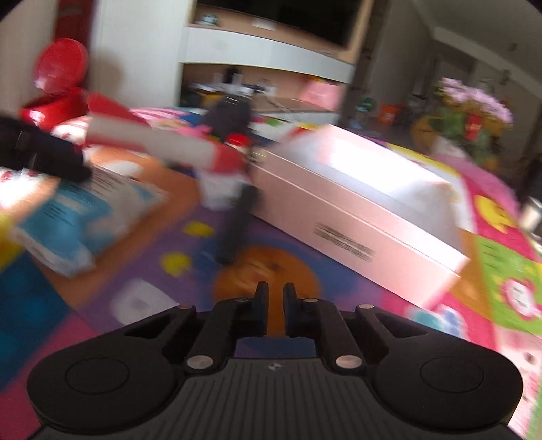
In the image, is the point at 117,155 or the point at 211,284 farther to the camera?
the point at 117,155

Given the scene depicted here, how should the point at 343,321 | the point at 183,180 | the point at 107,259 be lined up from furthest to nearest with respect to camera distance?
the point at 183,180, the point at 107,259, the point at 343,321

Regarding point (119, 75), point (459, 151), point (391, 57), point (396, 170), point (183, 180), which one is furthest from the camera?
point (391, 57)

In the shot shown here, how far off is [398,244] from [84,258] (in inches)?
9.30

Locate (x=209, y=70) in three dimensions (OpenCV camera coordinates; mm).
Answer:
(-425, -1025, 1374)

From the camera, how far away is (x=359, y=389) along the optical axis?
46 mm

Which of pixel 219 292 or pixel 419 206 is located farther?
pixel 419 206

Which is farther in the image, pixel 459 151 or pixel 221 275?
pixel 459 151

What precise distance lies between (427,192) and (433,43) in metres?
5.960

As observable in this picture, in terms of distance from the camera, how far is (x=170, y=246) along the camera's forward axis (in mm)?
192

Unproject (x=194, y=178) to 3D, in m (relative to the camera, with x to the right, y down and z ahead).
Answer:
(-0.092, -0.057, 0.275)

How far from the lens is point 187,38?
0.892 meters

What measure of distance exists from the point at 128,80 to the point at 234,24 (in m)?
0.763

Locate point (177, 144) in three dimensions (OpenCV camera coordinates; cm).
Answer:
(-8.7, -7.5, 20.6)

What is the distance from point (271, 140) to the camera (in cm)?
40.9

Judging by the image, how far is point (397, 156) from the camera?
0.316 m

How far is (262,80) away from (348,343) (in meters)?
2.059

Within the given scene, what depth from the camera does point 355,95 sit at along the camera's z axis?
7.449 ft

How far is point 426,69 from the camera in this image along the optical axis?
3945 millimetres

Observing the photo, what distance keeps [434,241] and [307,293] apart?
0.357 feet

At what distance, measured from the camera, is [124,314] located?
0.138 metres

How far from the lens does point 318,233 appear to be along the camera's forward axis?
0.216 m

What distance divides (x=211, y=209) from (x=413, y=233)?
182 mm
